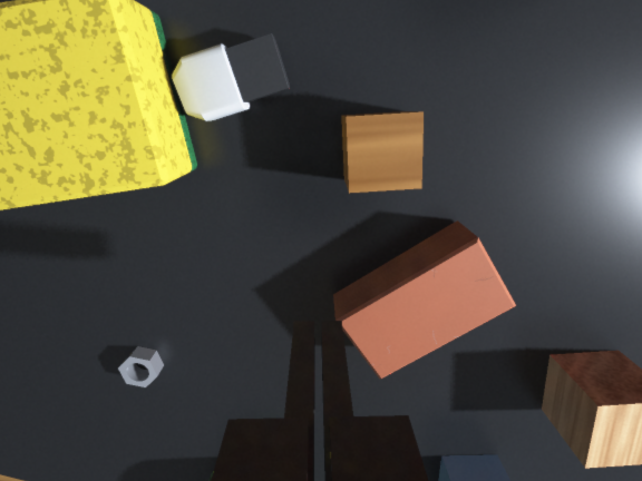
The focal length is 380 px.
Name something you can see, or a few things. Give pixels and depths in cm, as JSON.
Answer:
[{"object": "nut", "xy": [137, 372], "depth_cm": 18.8}, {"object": "sponge", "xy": [70, 100], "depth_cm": 11.7}, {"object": "block", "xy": [421, 300], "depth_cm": 15.1}, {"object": "cube", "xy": [609, 409], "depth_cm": 15.8}, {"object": "plug", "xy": [230, 77], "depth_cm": 13.2}]

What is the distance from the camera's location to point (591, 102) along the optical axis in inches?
5.91

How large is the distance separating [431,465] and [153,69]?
238mm

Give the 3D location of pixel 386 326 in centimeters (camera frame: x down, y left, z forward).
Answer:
(3.6, -2.7, 15.5)

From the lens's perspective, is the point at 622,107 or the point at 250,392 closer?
the point at 622,107

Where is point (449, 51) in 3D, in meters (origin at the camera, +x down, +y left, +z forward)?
(-0.073, -0.050, 0.144)

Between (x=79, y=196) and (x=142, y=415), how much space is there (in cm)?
13.1

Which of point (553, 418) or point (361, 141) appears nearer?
point (361, 141)

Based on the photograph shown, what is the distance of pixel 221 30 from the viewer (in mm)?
141

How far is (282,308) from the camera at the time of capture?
18.1 cm

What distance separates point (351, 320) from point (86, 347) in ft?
0.44

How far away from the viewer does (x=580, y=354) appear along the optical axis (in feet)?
0.62

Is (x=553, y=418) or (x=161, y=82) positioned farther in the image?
(x=553, y=418)

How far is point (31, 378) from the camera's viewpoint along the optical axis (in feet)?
0.63

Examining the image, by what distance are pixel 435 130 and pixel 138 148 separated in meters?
0.11

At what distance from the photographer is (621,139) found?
155 millimetres

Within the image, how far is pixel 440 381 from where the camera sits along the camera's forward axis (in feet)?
0.64

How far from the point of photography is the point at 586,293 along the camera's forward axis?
179 millimetres
